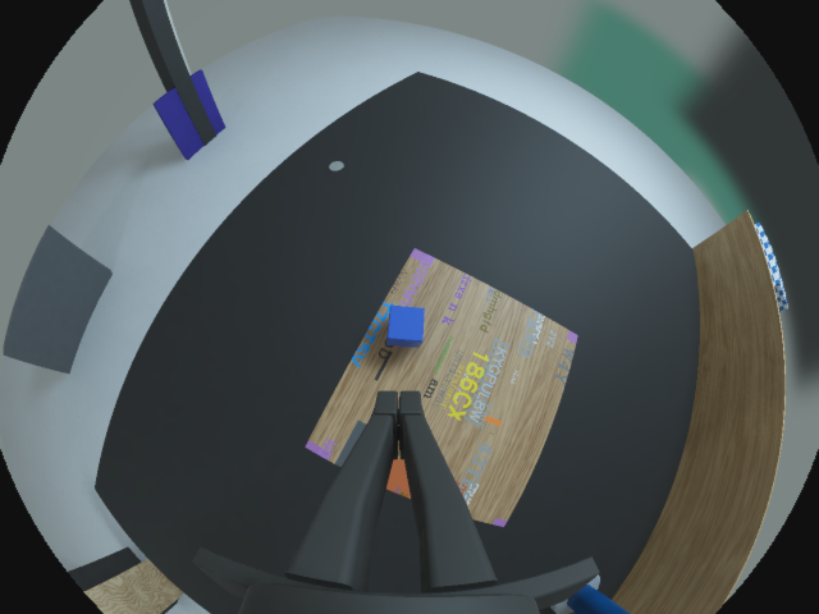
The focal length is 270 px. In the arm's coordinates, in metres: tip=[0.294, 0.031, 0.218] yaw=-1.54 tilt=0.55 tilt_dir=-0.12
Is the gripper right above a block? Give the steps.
Block: pixel (406, 326)
Where the gripper would land: (389, 402)
Gap right in the image ≈ 0.014 m
Gap up in the image ≈ 0.077 m
Image right, in the arm's axes = (cos(yaw), sin(yaw)) = (cos(-1.54), sin(-1.54)) = (0.031, -1.000)
Image up, in the arm's axes = (-sin(yaw), cos(yaw)) = (1.000, 0.031)
Move = gap right * image right + gap up * image up = 0.014 * (0.031, -1.000) + 0.077 * (1.000, 0.031) = (0.077, -0.012) m
New position = tip + move = (0.294, 0.031) + (0.077, -0.012) = (0.371, 0.019) m
Length of the move = sqrt(0.077^2 + (-0.012)^2) = 0.078 m
Lined up (within 0.02 m)? 0.078 >= 0.02, so no
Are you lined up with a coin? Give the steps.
Coin: pixel (335, 166)
Where the gripper would land: (389, 402)
Gap right in the image ≈ -0.096 m
Gap up in the image ≈ 0.340 m
Image right, in the arm's axes = (cos(yaw), sin(yaw)) = (cos(-1.54), sin(-1.54)) = (0.031, -1.000)
Image up, in the arm's axes = (-sin(yaw), cos(yaw)) = (1.000, 0.031)
Move = gap right * image right + gap up * image up = -0.096 * (0.031, -1.000) + 0.340 * (1.000, 0.031) = (0.337, 0.107) m
New position = tip + move = (0.294, 0.031) + (0.337, 0.107) = (0.631, 0.138) m
Length of the move = sqrt(0.337^2 + 0.107^2) = 0.354 m
Lined up (within 0.02 m)? 0.354 >= 0.02, so no
